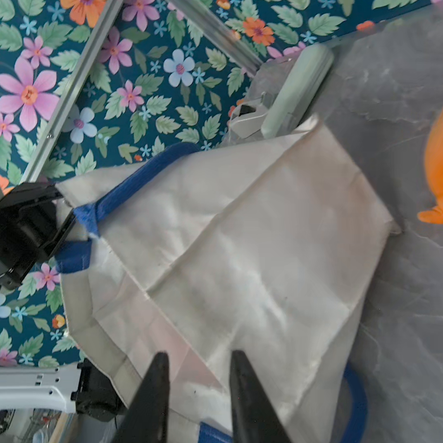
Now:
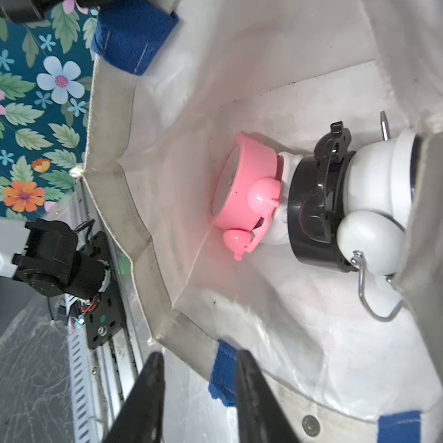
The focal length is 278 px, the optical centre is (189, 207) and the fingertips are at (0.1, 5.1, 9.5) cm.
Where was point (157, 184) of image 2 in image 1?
[129, 316]
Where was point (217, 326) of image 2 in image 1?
[198, 411]
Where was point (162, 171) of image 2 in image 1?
[133, 305]
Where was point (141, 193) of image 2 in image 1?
[115, 327]
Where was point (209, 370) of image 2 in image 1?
out of view
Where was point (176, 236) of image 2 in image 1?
[157, 345]
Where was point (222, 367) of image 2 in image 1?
out of view
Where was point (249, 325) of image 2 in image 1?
[224, 404]
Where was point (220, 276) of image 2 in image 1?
[200, 367]
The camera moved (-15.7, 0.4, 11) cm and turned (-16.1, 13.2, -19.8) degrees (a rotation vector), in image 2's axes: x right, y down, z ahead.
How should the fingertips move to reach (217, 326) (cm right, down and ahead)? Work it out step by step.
In image 1: (198, 411)
Lens distortion: small
Without the rotation = (198, 411) rotated by (16.1, -13.2, 19.8) degrees = (87, 298)
Parallax in x = 87 − 217 = -130 px
Pixels from centre = 87 − 189 = -102 px
Depth = (focal length × move right − pixels from centre × move ahead) ÷ parallax = (278 × (-15.7) − (-102) × 11) ÷ (-130) = (-4364.6 − (-1122)) ÷ (-130) = -3242.6 ÷ (-130) = 24.9 cm
Right of the camera ≈ 2.5 cm
Down from the camera ≈ 9.9 cm
Offset = (right, down, depth) − fingertips = (2.5, 9.9, 24.9) − (0.1, 5.1, 9.5) = (2.4, 4.8, 15.4) cm
Is that point where the fingertips would close? no
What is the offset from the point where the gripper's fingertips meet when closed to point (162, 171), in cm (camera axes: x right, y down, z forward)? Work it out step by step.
In image 1: (133, 305)
Lens distortion: small
Without the rotation = (133, 305) rotated by (16.1, -13.2, 19.8) degrees = (49, 192)
Parallax in x = 49 − 162 = -113 px
Pixels from centre = 49 − 189 = -140 px
Depth = (focal length × move right − pixels from centre × move ahead) ÷ parallax = (278 × (-15.7) − (-140) × 11) ÷ (-113) = (-4364.6 − (-1540)) ÷ (-113) = -2824.6 ÷ (-113) = 25.0 cm
Right of the camera ≈ -2.5 cm
Down from the camera ≈ -3.0 cm
Offset = (right, down, depth) − fingertips = (-2.5, -3.0, 25.0) − (0.1, 5.1, 9.5) = (-2.6, -8.1, 15.5) cm
Is that point where the fingertips would close? no
